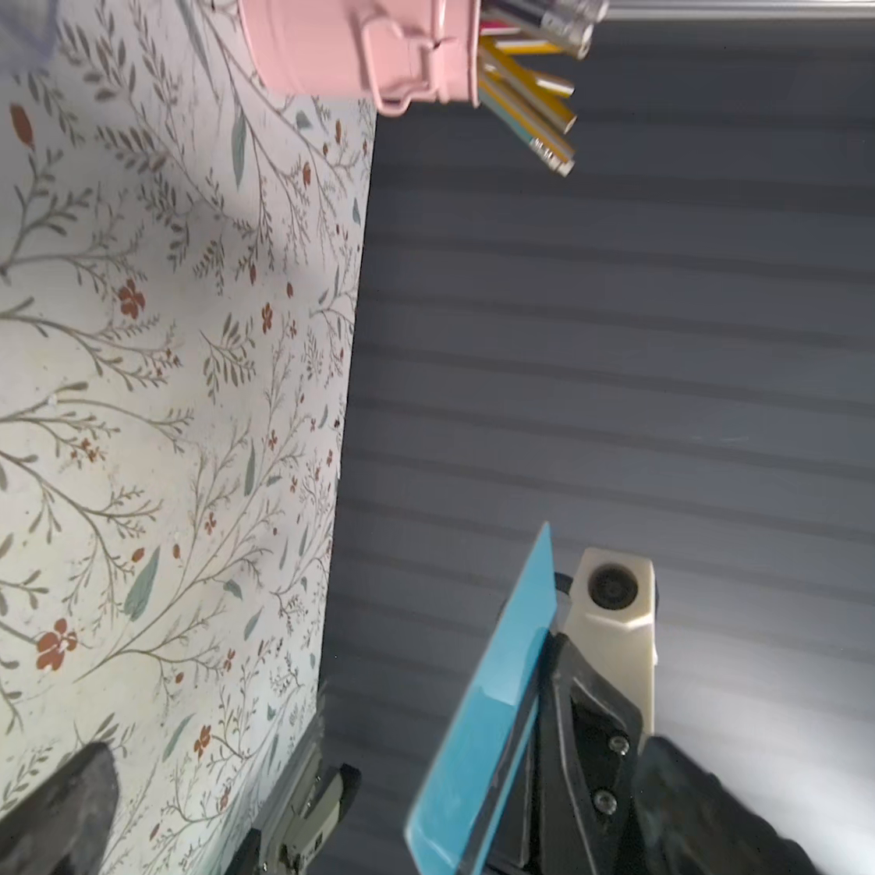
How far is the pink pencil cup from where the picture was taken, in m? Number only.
0.248
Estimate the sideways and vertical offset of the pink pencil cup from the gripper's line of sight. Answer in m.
0.009 to the right and 0.142 up
